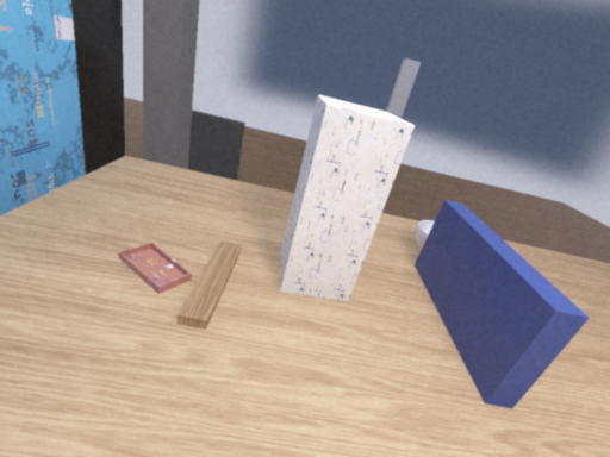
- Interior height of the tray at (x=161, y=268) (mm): 8
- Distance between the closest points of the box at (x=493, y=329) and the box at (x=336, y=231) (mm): 133
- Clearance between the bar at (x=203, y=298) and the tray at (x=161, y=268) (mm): 12
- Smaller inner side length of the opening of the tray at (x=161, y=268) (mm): 39
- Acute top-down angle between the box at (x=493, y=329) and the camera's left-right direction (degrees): 88
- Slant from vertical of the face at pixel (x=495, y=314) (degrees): 0
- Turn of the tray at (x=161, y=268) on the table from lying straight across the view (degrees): 36
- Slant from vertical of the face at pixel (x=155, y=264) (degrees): 90
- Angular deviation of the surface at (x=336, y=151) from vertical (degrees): 0
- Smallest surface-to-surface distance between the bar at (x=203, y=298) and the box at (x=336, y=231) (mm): 60
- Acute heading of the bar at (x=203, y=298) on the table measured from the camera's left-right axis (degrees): 87
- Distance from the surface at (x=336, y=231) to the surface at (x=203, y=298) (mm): 166
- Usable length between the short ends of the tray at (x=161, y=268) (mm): 80
